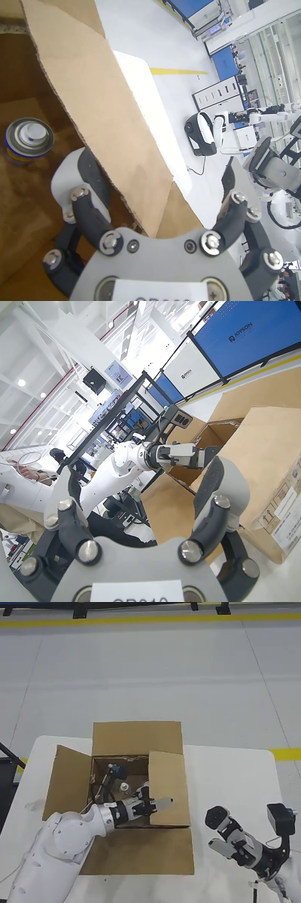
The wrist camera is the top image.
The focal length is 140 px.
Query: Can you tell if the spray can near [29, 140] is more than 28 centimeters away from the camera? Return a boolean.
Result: false
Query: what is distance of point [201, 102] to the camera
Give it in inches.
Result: Maybe 106.1 inches.
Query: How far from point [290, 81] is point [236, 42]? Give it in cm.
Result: I'd say 247.0 centimeters.
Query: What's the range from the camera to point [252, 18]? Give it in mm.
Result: Maybe 3479 millimeters.
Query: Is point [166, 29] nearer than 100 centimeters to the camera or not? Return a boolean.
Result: false
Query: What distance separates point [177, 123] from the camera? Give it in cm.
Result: Somewhere near 203.2 centimeters.
